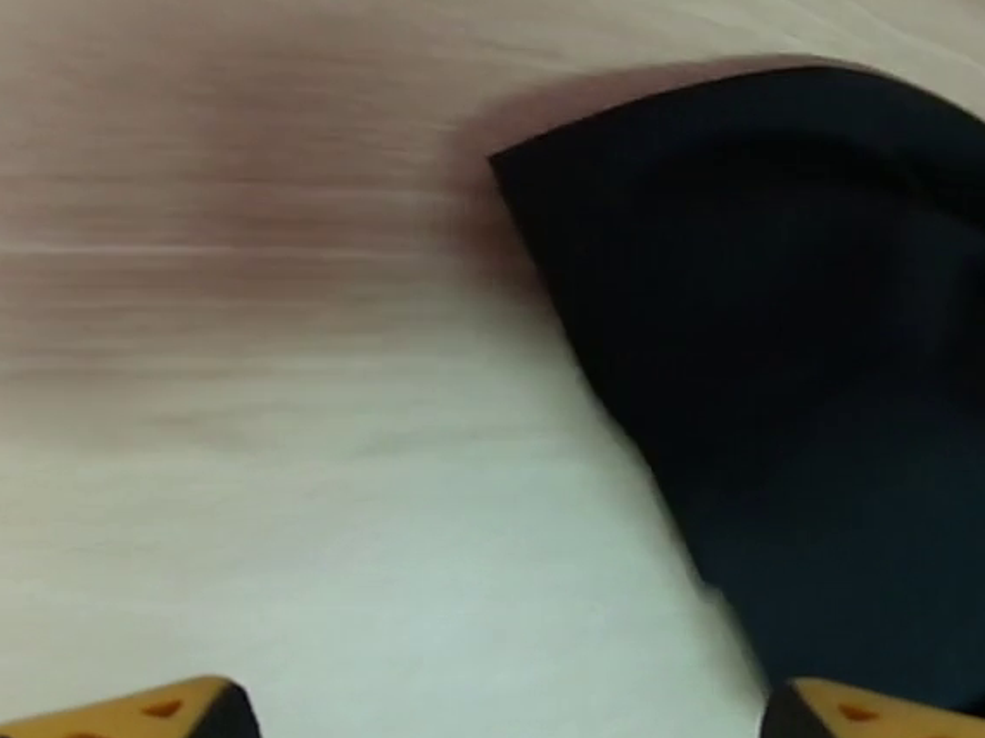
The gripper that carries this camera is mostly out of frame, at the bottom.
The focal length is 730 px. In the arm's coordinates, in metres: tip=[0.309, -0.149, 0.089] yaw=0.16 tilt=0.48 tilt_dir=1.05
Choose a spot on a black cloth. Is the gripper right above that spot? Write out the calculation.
Black cloth: at (859, 329)
Where the gripper would land: (403, 538)
Gap right in the picture ≈ 0.113 m
Gap up in the picture ≈ 0.049 m
Picture right, in the arm's axes = (cos(yaw), sin(yaw)) = (cos(0.16), sin(0.16)) = (0.987, 0.159)
Picture up, in the arm's axes = (-sin(yaw), cos(yaw)) = (-0.159, 0.987)
Move = gap right × picture right + gap up × picture up = 0.113 × (0.987, 0.159) + 0.049 × (-0.159, 0.987) = (0.104, 0.066) m
Target = tip + move = (0.309, -0.149) + (0.104, 0.066) = (0.413, -0.083) m
Distance to move = √(0.104² + 0.066²) = 0.123 m
Lined up (within 0.02 m)? 0.123 ≥ 0.02, so no
